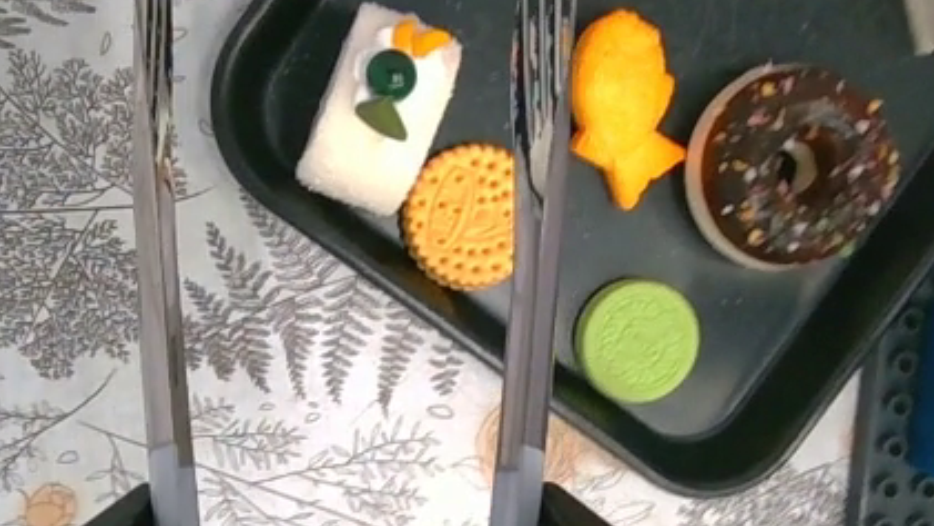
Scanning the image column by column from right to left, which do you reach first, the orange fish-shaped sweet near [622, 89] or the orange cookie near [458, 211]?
The orange fish-shaped sweet.
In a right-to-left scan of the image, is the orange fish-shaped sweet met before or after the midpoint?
Before.
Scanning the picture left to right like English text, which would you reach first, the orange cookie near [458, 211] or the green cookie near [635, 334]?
The orange cookie.
